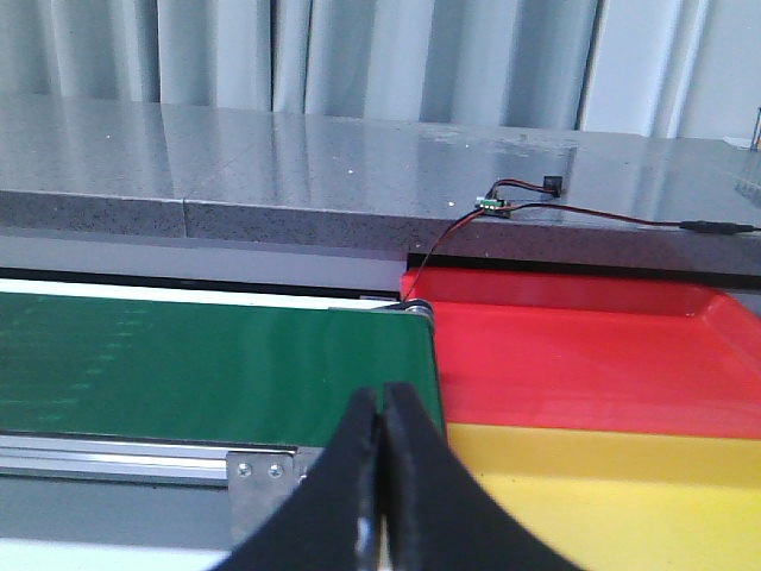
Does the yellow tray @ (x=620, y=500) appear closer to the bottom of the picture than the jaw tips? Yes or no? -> Yes.
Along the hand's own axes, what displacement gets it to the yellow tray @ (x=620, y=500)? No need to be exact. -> Measured from the fingertips in the gripper's own frame, the yellow tray @ (x=620, y=500) lies 14 cm to the right, 19 cm down and 19 cm forward.
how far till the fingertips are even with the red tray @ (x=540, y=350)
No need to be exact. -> Only counting the approach direction, the red tray @ (x=540, y=350) is forward of the fingertip plane by 37 cm.
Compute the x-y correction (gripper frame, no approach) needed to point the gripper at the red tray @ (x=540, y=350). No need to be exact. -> The in-plane displacement from the gripper axis to the red tray @ (x=540, y=350) amounts to 14 cm to the right and 18 cm down.
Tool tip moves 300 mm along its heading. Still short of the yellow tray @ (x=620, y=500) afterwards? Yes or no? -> no
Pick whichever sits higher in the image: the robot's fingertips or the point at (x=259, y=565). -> In the image, the robot's fingertips appear higher than the point at (x=259, y=565).
